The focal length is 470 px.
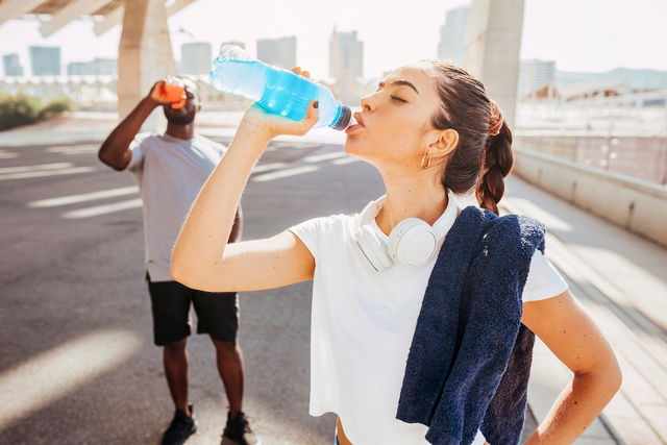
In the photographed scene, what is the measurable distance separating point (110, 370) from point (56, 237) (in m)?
4.64

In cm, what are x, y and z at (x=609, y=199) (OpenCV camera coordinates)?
(515, -43, 881)

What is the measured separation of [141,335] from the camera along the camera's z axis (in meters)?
4.26

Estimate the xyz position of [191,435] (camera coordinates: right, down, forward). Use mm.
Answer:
(-893, 1334, 2961)

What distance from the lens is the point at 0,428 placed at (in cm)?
299

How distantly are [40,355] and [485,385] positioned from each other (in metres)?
3.93

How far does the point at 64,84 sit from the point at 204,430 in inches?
2316

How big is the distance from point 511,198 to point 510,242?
1036 centimetres

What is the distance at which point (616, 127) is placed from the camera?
21.3 metres

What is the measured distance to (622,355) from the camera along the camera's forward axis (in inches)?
149

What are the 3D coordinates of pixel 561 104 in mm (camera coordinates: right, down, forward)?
(12707, -6572, 26328)

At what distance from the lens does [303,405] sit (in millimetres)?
3281

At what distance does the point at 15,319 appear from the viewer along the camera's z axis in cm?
454

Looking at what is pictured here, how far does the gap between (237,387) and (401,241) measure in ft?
6.81

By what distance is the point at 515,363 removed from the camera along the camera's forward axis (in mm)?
1358

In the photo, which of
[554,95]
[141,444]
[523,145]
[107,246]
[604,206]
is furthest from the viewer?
[554,95]

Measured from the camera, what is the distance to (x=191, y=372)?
3.70 meters

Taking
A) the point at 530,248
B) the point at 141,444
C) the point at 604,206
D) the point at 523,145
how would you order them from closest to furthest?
the point at 530,248 → the point at 141,444 → the point at 604,206 → the point at 523,145

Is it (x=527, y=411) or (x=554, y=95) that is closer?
(x=527, y=411)

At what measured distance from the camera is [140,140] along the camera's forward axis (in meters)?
3.03

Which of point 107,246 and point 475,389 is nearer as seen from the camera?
point 475,389

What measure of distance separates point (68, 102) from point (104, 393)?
38.8 metres

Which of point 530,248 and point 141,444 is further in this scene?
point 141,444
